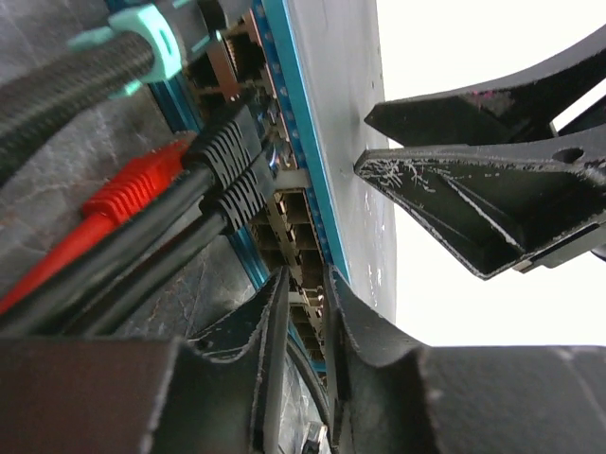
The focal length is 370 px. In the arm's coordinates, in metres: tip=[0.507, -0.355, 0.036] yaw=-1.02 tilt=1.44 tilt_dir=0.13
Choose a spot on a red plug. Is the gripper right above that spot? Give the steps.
Red plug: pixel (146, 177)
Going straight down, the gripper lands at: (245, 277)
Offset right in the picture ≈ -0.077 m
Offset up in the picture ≈ 0.013 m
Picture right, in the arm's axes = (cos(yaw), sin(yaw)) = (cos(-1.02), sin(-1.02)) = (0.523, -0.852)
Picture up, in the arm's axes = (-sin(yaw), cos(yaw)) = (0.852, 0.523)
Move = offset right × picture right + offset up × picture up = -0.077 × (0.523, -0.852) + 0.013 × (0.852, 0.523) = (-0.029, 0.072) m
Target = tip + move = (0.507, -0.355) + (-0.029, 0.072) = (0.478, -0.283) m
Distance to move = √((-0.029)² + 0.072²) = 0.078 m
Lined up (within 0.02 m)? 0.078 ≥ 0.02, so no
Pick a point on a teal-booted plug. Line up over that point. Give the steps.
Teal-booted plug: pixel (144, 19)
Going straight down, the gripper lands at: (245, 277)
Offset right in the picture ≈ -0.102 m
Offset up in the picture ≈ 0.031 m
Picture right, in the arm's axes = (cos(yaw), sin(yaw)) = (cos(-1.02), sin(-1.02)) = (0.523, -0.852)
Picture up, in the arm's axes = (-sin(yaw), cos(yaw)) = (0.852, 0.523)
Move = offset right × picture right + offset up × picture up = -0.102 × (0.523, -0.852) + 0.031 × (0.852, 0.523) = (-0.027, 0.103) m
Target = tip + move = (0.507, -0.355) + (-0.027, 0.103) = (0.480, -0.252) m
Distance to move = √((-0.027)² + 0.103²) = 0.106 m
Lined up before the move (within 0.02 m)? 0.106 ≥ 0.02, so no
